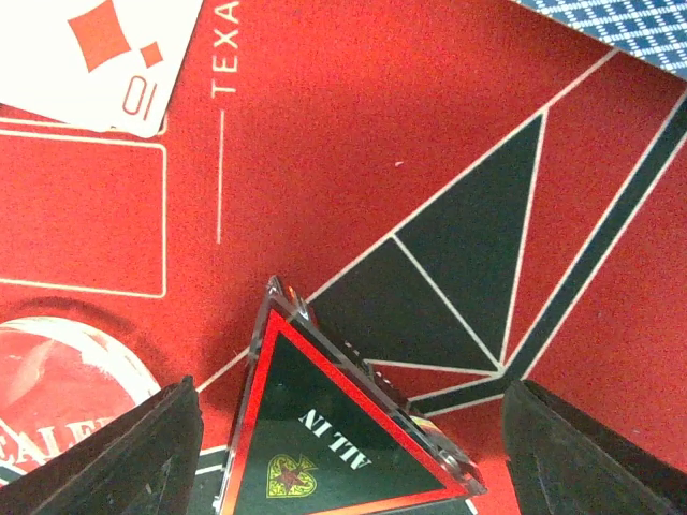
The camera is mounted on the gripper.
Prompt: what sideways move puts the gripper in line with the dealt card at [93, 64]?
A) 5 centimetres to the left B) 5 centimetres to the right
Response: A)

Prompt: How far in front of the tool tip does the dealt card at [93, 64] sit along the gripper's pointing direction, ignoring sideways offset?
A) 2 centimetres B) 1 centimetre
Response: A)

Prompt: Determine, in the wrist camera frame, whether the TCP must shift up or down to point straight at the dealt card at [93, 64].
A) down B) up
Response: B)

